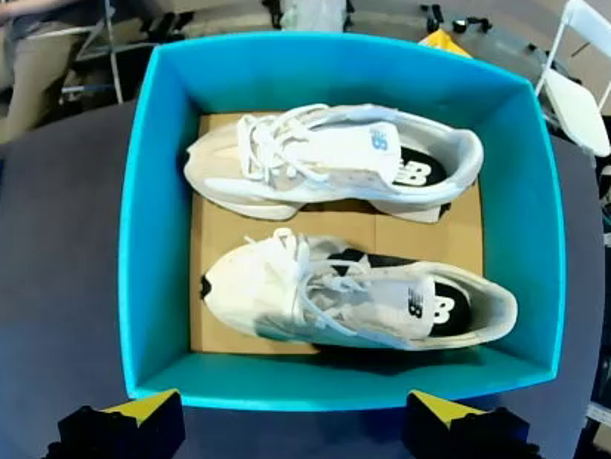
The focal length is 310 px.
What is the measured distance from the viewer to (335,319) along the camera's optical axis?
0.237 m

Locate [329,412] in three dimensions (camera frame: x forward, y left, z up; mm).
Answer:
(315, -29, -209)

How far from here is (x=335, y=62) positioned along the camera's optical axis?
0.269 m

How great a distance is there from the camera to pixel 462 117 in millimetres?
343

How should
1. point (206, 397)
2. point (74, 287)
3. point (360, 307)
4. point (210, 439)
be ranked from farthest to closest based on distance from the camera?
point (74, 287), point (210, 439), point (360, 307), point (206, 397)

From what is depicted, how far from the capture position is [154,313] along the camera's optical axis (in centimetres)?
23.3

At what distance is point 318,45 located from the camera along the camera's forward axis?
0.796 feet

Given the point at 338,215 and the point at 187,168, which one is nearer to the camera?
the point at 187,168

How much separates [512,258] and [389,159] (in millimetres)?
181

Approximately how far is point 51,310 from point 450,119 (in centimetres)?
59.2

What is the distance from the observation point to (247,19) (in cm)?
130.2

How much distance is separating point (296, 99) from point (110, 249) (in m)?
0.287

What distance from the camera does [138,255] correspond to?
0.212 metres

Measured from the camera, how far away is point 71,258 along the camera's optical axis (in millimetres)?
331

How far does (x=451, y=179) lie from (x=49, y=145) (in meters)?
0.545

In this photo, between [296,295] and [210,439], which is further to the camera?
[210,439]

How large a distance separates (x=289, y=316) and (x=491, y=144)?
31.3 cm

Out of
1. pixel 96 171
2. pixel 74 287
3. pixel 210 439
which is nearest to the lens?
pixel 210 439

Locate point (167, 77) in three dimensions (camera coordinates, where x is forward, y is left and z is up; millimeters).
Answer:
(247, 124, 147)

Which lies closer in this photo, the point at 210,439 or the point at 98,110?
the point at 210,439

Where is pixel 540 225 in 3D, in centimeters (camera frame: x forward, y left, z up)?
(24.5, -23.1, 1.5)

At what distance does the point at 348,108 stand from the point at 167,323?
0.250 meters

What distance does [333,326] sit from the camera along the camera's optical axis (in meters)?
0.231
